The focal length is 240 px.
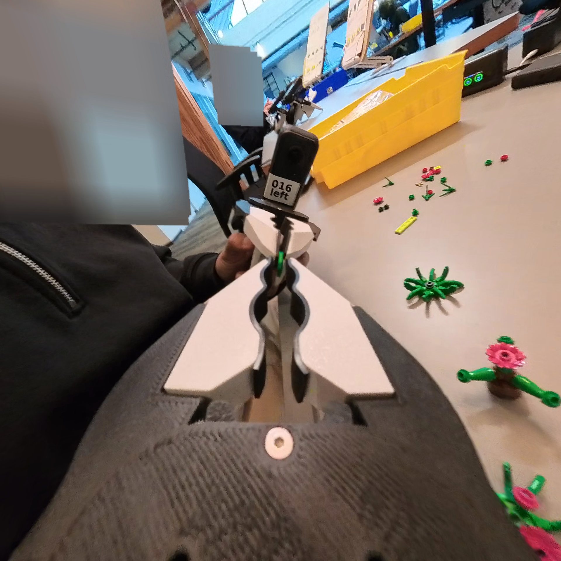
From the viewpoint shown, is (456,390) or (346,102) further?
(346,102)

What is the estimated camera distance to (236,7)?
191.70 inches

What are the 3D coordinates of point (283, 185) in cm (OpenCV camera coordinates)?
(0.3, -11.2, 28.0)

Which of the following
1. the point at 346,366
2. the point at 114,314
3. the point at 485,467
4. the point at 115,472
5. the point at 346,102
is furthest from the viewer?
the point at 346,102

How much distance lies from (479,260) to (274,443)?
0.251 m

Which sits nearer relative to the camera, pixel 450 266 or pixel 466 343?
pixel 466 343

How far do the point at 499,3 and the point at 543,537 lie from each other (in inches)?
154.97

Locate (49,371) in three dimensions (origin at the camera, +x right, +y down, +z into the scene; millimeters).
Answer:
(-159, 63, 162)

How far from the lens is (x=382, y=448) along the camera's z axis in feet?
0.161

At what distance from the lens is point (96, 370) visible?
0.182m

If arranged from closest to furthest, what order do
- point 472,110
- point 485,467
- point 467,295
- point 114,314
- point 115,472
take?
point 115,472
point 485,467
point 467,295
point 114,314
point 472,110

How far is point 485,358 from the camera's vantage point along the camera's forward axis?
16.0 cm

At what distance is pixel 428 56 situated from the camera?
77.7cm

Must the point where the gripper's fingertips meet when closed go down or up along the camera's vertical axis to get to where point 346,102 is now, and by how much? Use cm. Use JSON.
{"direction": "up", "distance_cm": 73.1}

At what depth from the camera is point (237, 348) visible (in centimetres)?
7.6

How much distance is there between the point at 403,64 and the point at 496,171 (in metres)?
0.991

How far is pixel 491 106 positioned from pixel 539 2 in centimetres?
307.8

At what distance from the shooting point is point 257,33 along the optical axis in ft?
16.366

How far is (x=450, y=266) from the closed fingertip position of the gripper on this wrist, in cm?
17.9

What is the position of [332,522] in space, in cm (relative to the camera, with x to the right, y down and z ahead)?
(0.9, 4.1, 4.0)

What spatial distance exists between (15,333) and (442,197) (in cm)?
44.2

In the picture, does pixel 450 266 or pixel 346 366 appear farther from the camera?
pixel 450 266

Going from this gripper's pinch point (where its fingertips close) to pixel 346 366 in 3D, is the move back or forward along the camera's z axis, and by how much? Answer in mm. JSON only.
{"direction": "back", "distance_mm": 82}

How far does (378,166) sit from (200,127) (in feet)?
5.406

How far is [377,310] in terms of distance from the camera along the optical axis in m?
0.231

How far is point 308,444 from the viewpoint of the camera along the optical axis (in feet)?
0.163

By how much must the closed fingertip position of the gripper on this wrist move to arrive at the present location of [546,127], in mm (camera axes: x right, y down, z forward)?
(346, -185, 153)
